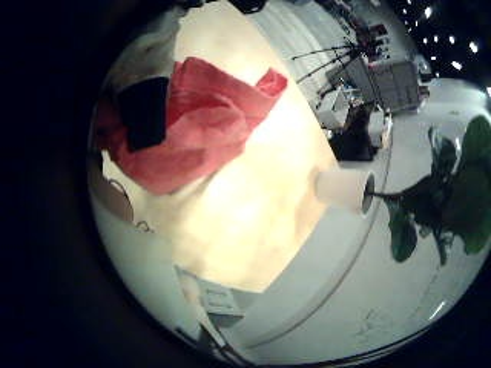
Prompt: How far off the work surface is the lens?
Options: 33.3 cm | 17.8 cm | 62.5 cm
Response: 33.3 cm

